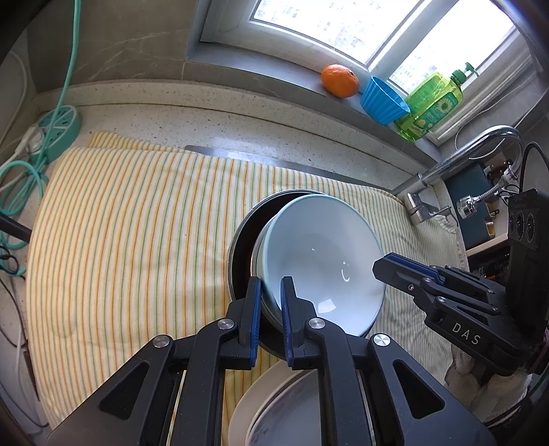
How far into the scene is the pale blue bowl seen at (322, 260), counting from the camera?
Close to 16.5 centimeters.
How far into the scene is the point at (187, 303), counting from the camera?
Close to 17.6 centimeters.
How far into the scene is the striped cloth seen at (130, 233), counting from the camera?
Close to 17.7 centimeters.
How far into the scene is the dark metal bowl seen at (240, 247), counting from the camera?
Close to 14.2 centimeters.
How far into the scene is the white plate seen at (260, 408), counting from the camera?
Close to 11.9 centimeters.
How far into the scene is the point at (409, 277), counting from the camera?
Close to 12.9 centimeters.
